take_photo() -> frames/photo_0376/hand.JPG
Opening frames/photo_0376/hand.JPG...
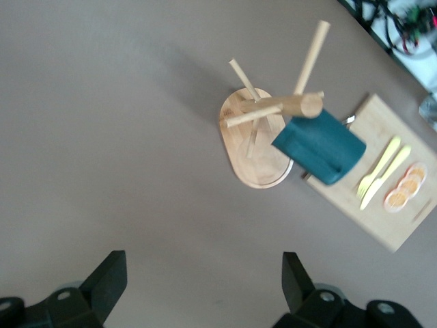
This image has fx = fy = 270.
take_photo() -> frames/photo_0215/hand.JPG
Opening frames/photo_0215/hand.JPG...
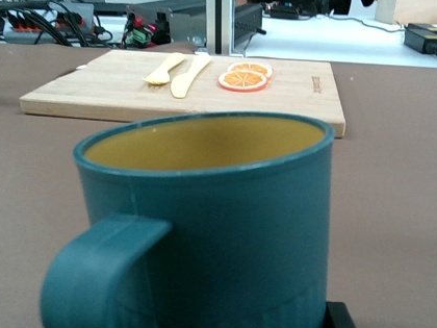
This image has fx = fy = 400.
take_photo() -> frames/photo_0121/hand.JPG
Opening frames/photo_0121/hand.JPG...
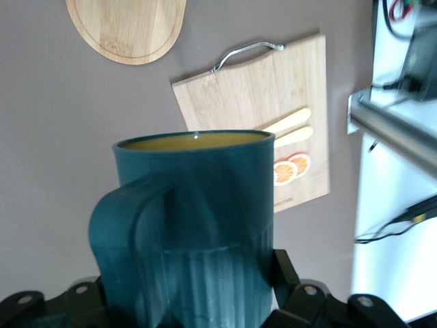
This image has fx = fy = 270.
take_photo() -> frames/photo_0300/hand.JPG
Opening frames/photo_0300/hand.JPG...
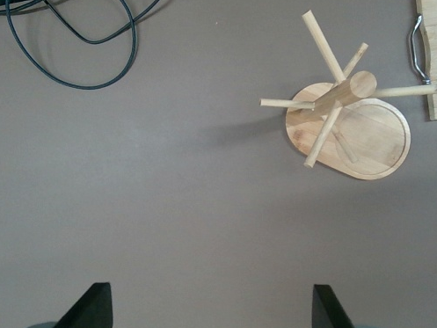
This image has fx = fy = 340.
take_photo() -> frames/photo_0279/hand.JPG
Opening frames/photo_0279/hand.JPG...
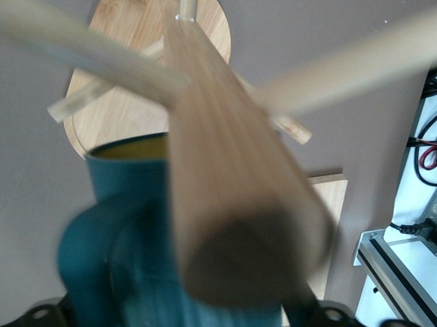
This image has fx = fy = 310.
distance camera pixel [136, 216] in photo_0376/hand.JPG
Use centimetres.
56.1
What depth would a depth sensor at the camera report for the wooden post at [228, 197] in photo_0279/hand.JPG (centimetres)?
6.0
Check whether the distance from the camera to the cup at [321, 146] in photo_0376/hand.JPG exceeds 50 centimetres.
Nope.
